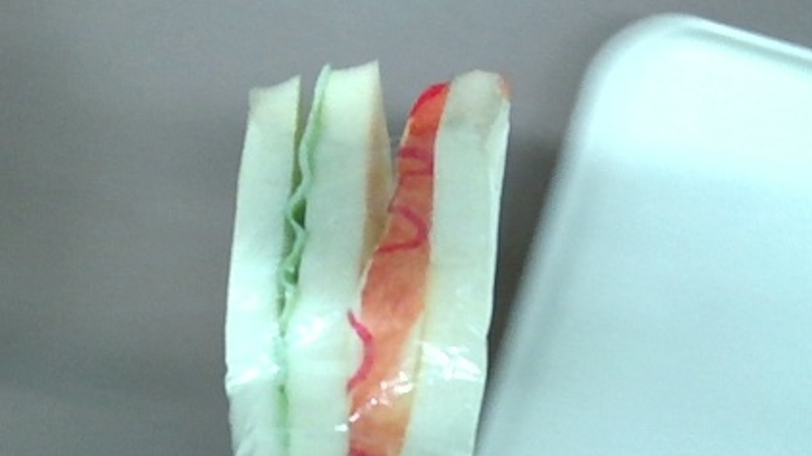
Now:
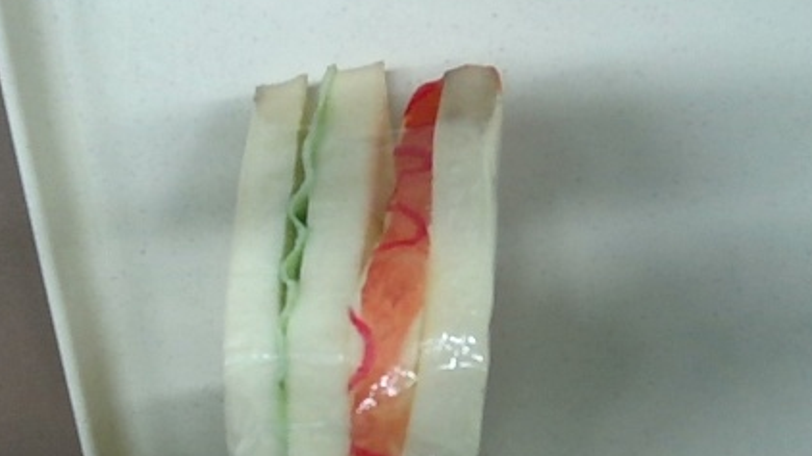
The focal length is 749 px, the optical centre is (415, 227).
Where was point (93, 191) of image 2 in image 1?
[555, 225]
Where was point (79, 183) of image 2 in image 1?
[551, 219]
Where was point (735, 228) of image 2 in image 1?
out of view
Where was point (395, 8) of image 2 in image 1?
[762, 187]
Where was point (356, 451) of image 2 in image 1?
moved
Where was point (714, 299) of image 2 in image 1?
out of view
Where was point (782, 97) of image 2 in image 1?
out of view
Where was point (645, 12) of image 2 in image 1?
out of view
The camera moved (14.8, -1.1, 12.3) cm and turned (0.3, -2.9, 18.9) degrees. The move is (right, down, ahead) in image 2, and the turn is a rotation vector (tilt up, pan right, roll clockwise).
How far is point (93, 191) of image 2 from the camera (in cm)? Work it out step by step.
In image 1: (555, 225)
Lens distortion: small
Corrected for the turn = (555, 225) rotated by (-0.3, 2.9, -18.9) degrees = (586, 177)
Shift in x = 586 - 93 = 493 px
Pixels from centre = 586 - 415 = 171 px
Depth = (focal length · move right - pixels from centre · move ahead) / shift = (749 · 14.8 - 171 · 12.3) / 493 = (11085.2 - 2103.3) / 493 = 8981.9 / 493 = 18.2 cm
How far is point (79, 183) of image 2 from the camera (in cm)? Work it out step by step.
In image 1: (551, 219)
Lens distortion: small
Corrected for the turn = (551, 219) rotated by (-0.3, 2.9, -18.9) degrees = (580, 172)
Shift in x = 580 - 79 = 501 px
Pixels from centre = 580 - 415 = 165 px
Depth = (focal length · move right - pixels from centre · move ahead) / shift = (749 · 14.8 - 165 · 12.3) / 501 = (11085.2 - 2029.5) / 501 = 9055.7 / 501 = 18.1 cm
